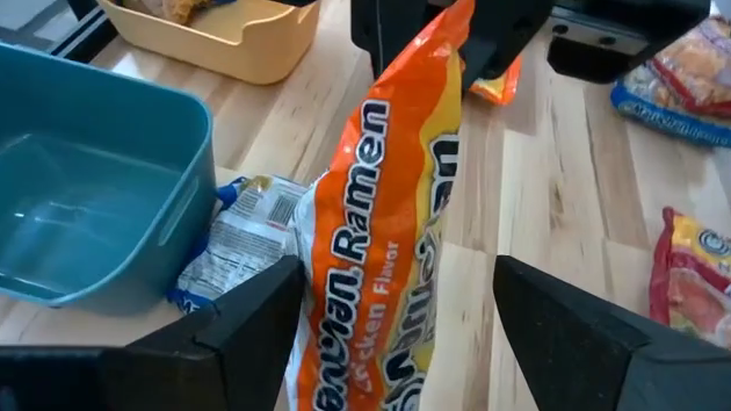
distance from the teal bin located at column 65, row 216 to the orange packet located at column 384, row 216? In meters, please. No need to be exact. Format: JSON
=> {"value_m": 0.29}
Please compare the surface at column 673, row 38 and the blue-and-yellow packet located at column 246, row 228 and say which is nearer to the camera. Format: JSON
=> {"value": "surface at column 673, row 38"}
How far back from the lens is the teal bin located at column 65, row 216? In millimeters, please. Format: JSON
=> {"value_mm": 273}
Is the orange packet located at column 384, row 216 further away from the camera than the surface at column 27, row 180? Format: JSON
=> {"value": false}
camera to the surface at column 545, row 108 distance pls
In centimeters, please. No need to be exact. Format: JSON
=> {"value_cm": 40}
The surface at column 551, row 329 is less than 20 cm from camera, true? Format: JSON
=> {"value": true}
